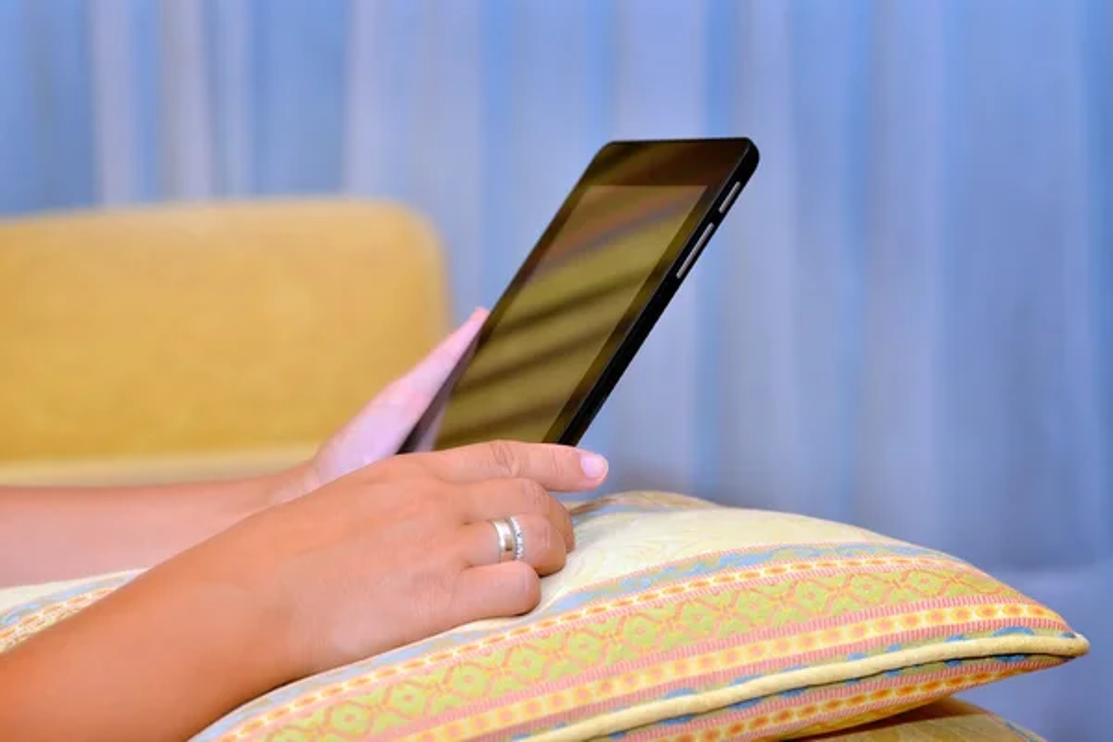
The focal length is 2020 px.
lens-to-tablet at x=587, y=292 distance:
87cm.
